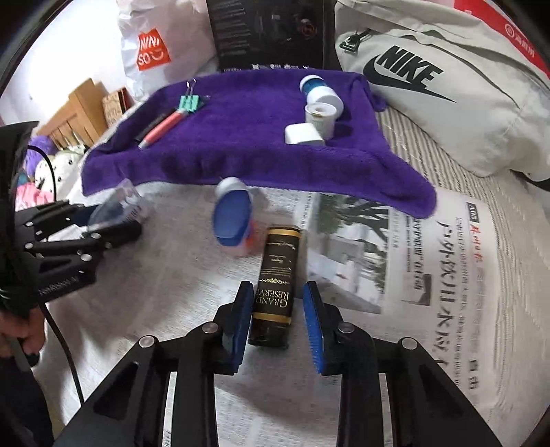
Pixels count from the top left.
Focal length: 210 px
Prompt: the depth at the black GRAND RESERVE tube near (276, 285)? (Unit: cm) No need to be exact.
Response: 12

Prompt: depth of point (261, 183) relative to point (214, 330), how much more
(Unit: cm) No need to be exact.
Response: 9

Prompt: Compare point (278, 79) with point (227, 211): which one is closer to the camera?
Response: point (227, 211)

